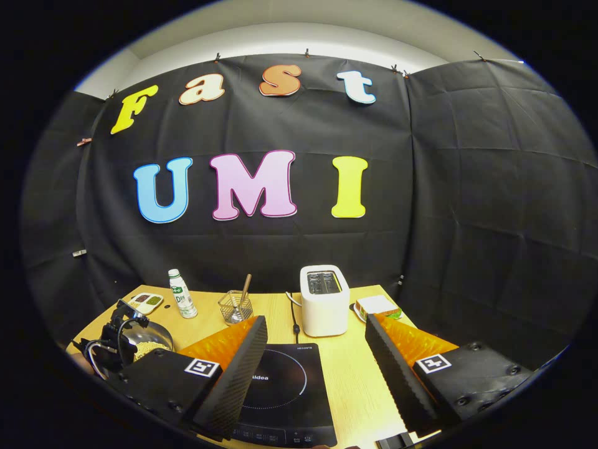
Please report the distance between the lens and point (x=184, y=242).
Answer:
81.1 centimetres.
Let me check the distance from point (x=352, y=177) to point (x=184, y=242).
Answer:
85.5 centimetres.
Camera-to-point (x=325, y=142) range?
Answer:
85.9 centimetres.
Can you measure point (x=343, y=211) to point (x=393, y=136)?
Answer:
57.4 centimetres.
